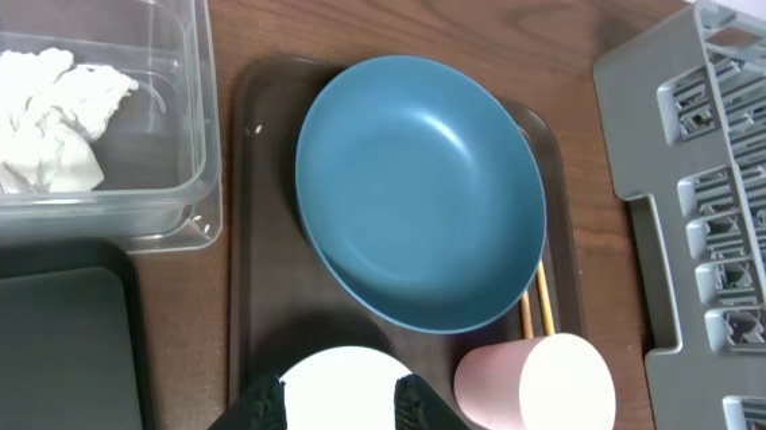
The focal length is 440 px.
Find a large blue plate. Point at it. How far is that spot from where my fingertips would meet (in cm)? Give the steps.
Where the fingertips would meet: at (333, 397), depth ≈ 9.5 cm
Large blue plate: at (420, 188), depth ≈ 35.8 cm
Ahead = object depth - fingertip depth = 35.8 - 9.5 = 26.3 cm
Right of the fingertips ≈ 6.8 cm
Down from the fingertips ≈ -7.8 cm
Distance = sqrt(ahead^2 + right^2 + down^2) = sqrt(26.3^2 + 6.8^2 + (-7.8)^2) = 28.3 cm
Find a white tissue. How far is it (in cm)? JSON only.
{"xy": [3, 146], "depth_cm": 24.0}
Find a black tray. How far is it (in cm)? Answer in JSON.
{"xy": [297, 317], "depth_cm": 30.3}
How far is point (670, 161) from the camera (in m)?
0.401
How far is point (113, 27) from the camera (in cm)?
29.7
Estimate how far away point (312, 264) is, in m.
0.315
